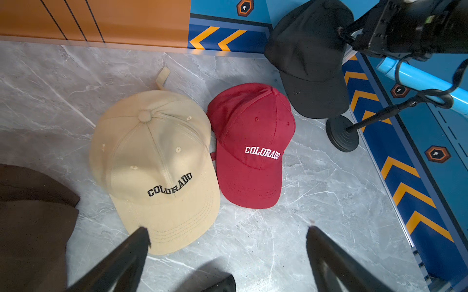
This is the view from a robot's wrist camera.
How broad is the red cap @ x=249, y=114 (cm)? 16
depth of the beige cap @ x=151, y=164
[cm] 22
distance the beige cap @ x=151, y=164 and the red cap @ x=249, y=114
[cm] 19
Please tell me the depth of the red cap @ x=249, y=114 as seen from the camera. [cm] 31
